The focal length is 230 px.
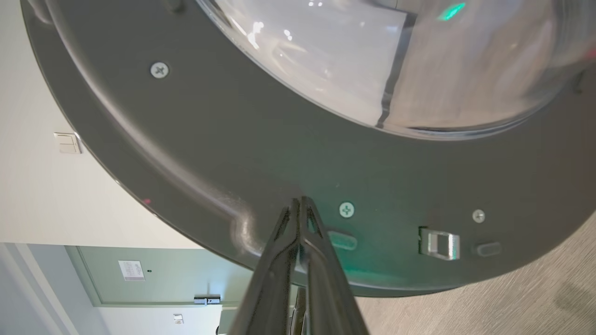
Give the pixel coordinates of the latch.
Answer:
(437,244)

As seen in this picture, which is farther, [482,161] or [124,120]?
[482,161]

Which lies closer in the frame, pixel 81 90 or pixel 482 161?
pixel 81 90

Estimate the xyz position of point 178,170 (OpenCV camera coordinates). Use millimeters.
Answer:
(-59, 2, 114)

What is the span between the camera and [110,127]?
0.107m

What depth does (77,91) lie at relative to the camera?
104 millimetres

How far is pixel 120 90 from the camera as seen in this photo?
0.110 m

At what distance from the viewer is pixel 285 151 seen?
0.125m

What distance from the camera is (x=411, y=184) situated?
0.132 meters

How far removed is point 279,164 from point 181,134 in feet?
0.171

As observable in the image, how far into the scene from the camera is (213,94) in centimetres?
12.2

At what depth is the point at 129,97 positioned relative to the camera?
11.0 cm

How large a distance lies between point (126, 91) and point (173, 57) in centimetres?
2.9

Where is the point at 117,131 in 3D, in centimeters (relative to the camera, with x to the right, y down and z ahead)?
(-8.7, -1.7, 10.8)

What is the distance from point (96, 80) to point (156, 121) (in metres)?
0.033

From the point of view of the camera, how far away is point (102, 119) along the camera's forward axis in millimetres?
107
